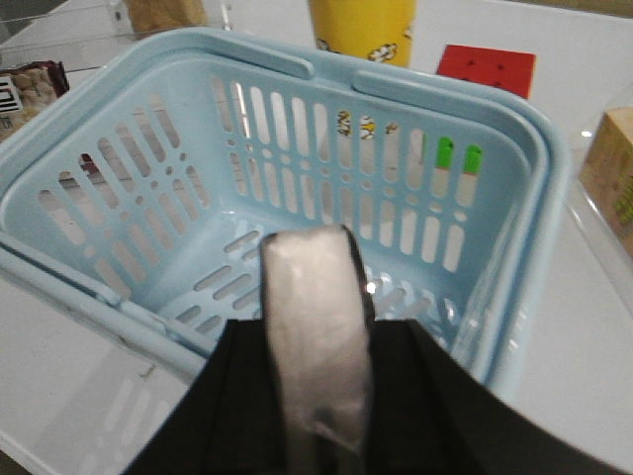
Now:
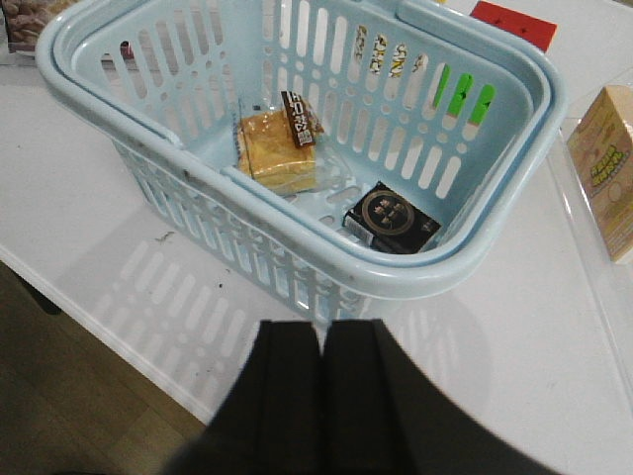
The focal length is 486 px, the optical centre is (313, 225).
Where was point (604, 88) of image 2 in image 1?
[606, 113]
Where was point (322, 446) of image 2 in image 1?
on the gripper
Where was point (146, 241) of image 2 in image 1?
[130, 379]
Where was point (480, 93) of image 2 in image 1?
[465, 155]
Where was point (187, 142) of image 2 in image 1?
[160, 257]
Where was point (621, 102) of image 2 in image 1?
[629, 125]
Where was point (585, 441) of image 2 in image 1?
out of view
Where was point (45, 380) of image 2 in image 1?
out of view
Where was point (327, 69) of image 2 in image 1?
[296, 153]
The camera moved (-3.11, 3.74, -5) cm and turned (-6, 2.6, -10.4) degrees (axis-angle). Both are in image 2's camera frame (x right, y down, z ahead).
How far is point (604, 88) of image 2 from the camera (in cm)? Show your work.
Match in image 1: (606, 113)
Lens distortion: small
With the camera's turn undone = (606, 113) rotated by (6, -2.6, 10.4) degrees = (603, 115)
Shift in y = 115 - 88 = 27 px
Pixels from centre = 115 - 225 = -110 px
Depth = (focal length × move down - pixels from centre × move ahead) / shift = (486 × 3.74 - (-110) × (-5)) / 27 = (1817.64 - 550) / 27 = 1267.64 / 27 = 46.9 cm
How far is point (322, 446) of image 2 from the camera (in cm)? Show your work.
Match in image 1: it moves with the camera, so can't triangulate
Estimated depth ≈ 7.6 cm
